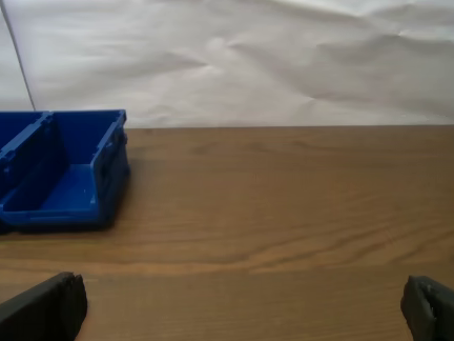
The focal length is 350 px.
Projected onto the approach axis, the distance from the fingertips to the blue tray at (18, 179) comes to 9.4in.
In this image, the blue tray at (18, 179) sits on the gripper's left.
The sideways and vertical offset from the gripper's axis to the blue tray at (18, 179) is 9.8in to the left and 4.2in down.
